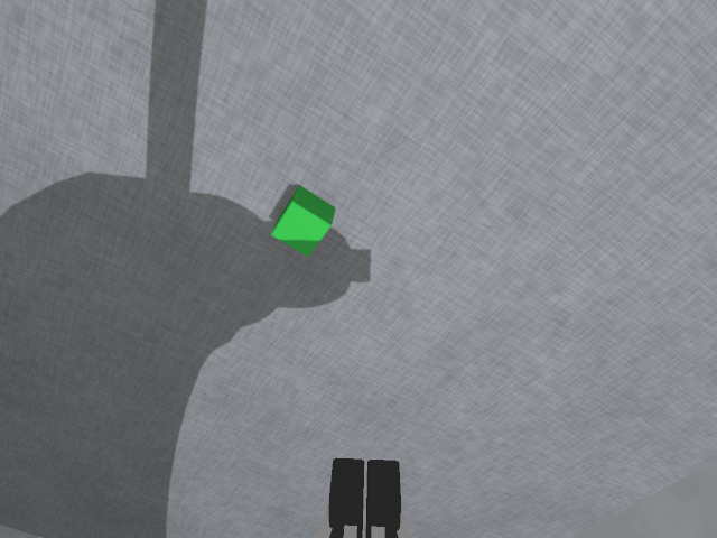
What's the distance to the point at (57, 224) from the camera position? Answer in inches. It's 8.9 inches away.
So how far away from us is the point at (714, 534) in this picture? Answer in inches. The camera is 16.6 inches from the point at (714, 534).
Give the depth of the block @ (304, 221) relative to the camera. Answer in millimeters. That's 196 millimeters.
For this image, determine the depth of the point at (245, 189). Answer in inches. 8.3 inches.
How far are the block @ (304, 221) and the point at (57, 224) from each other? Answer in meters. Roughly 0.139 meters.
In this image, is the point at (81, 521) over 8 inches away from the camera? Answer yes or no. yes
